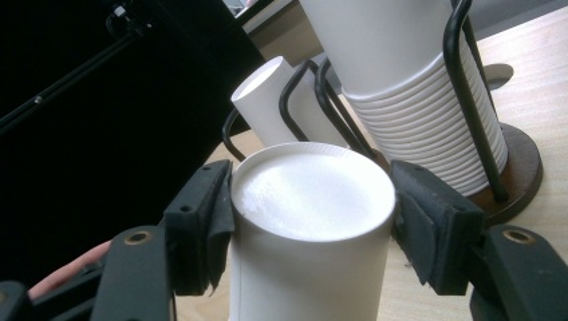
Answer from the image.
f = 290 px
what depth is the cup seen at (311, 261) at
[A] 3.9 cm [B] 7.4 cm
B

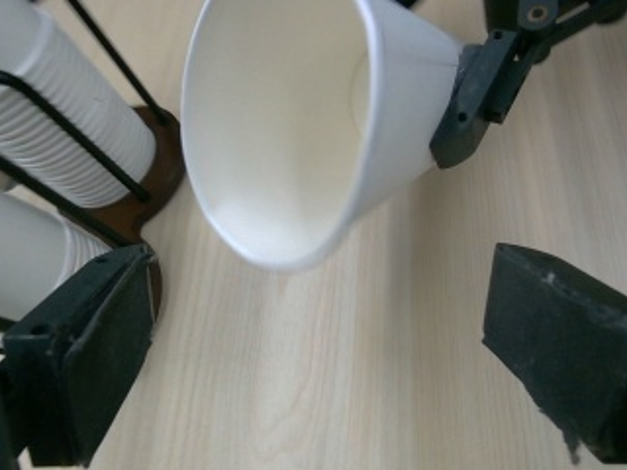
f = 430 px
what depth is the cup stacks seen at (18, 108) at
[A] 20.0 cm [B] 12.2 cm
A

